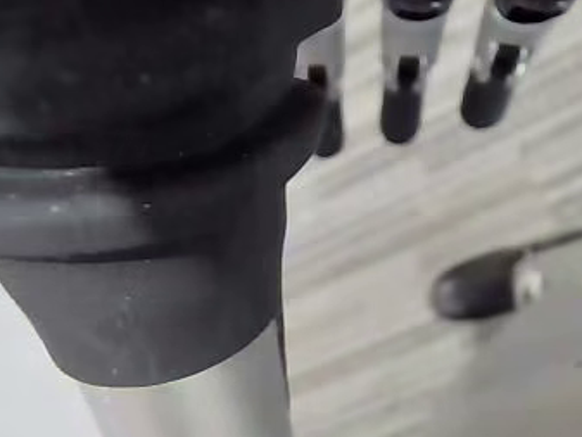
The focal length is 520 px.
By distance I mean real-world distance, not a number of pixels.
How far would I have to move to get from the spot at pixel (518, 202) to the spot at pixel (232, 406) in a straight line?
approximately 0.511 m
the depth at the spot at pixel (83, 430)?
approximately 0.600 m
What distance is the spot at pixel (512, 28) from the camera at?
approximately 0.130 m
